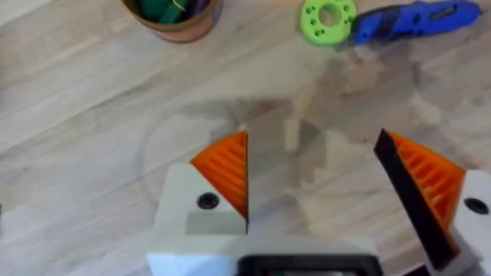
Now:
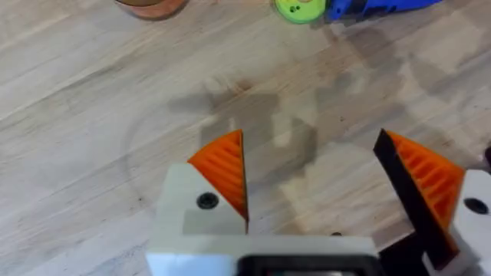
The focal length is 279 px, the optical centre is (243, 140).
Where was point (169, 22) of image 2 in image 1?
[195, 44]
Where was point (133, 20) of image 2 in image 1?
[161, 42]
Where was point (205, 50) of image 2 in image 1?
[229, 72]
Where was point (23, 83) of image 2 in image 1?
[56, 101]
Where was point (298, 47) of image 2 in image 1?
[321, 69]
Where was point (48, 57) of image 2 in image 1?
[80, 76]
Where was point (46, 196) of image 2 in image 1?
[72, 210]
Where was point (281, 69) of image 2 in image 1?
[304, 91]
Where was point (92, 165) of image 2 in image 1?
[117, 181]
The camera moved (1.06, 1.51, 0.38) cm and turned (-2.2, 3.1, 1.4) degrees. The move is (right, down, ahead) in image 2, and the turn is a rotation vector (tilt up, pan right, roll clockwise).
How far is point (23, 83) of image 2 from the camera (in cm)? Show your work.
In image 1: (56, 101)
Lens distortion: small
With the camera's turn undone = (56, 101) rotated by (2.2, -3.1, -1.4) degrees = (31, 93)
Parallax in y = 93 − 83 = 10 px
Pixels from centre = 93 − 140 = -47 px
Depth = (focal length × move down − pixels from centre × move ahead) ÷ parallax = (279 × 1.51 − (-47) × 0.38) ÷ 10 = (421.29 − (-17.86)) ÷ 10 = 439.15 ÷ 10 = 43.9 cm
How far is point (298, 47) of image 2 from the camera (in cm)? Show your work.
In image 1: (321, 69)
Lens distortion: small
With the camera's turn undone = (321, 69) rotated by (2.2, -3.1, -1.4) degrees = (304, 57)
Parallax in y = 57 − 47 = 10 px
Pixels from centre = 57 − 140 = -83 px
Depth = (focal length × move down − pixels from centre × move ahead) ÷ parallax = (279 × 1.51 − (-83) × 0.38) ÷ 10 = (421.29 − (-31.54)) ÷ 10 = 452.83 ÷ 10 = 45.3 cm
